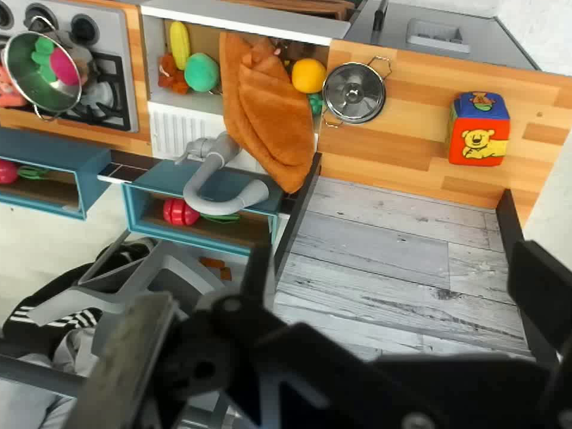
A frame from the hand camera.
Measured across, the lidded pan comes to 10.4 cm.
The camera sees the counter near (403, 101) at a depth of 72.5 cm.
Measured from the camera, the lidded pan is 70.0 cm away.
